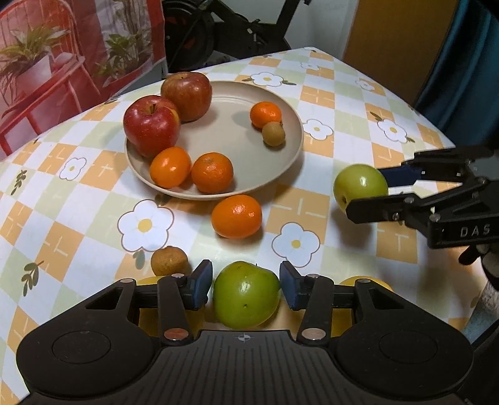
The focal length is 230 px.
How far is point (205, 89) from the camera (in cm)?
24.0
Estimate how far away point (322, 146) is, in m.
0.265
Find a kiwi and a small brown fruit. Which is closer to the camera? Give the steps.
Kiwi: at (273, 133), depth ≈ 23.7 cm
Small brown fruit: at (168, 260), depth ≈ 16.3 cm
Comparison: 16.3 < 23.7
Answer: small brown fruit
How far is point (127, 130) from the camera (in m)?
0.200
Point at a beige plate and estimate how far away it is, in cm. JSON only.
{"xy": [237, 146], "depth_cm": 25.2}
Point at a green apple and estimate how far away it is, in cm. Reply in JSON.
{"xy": [246, 294], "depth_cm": 13.3}
